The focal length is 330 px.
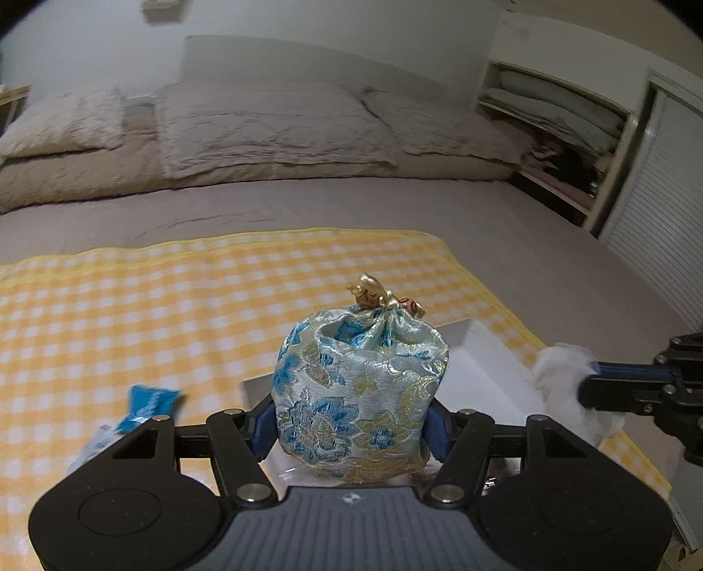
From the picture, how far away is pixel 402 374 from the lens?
0.361 feet

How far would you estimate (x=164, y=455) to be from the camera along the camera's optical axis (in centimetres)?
7.0

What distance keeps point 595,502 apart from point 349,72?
4.588 feet

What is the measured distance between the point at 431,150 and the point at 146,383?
110.6 cm

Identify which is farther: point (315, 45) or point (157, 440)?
point (315, 45)

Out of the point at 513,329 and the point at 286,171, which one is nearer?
the point at 513,329

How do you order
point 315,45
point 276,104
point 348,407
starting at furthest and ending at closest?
1. point 315,45
2. point 276,104
3. point 348,407

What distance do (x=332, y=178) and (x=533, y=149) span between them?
1171mm

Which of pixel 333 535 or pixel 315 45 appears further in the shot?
pixel 315 45

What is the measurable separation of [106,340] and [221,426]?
342 mm

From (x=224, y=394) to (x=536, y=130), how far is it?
182.4 cm

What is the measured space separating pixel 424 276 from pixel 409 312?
462 mm

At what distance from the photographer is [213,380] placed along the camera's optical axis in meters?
0.324

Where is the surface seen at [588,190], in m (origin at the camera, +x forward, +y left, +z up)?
(1.108, -1.079, 0.588)

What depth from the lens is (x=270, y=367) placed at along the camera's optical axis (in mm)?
357

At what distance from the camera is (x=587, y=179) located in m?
1.125

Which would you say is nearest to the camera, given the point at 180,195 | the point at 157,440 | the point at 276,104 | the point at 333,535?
the point at 333,535

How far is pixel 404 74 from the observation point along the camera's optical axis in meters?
1.111

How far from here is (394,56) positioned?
1028mm

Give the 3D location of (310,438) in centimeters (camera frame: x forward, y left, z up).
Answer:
(11.3, 1.4, -4.3)

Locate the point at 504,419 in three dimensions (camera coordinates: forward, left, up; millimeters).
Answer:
(359, -189, -122)

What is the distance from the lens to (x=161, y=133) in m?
0.624

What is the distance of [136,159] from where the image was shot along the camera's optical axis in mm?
581
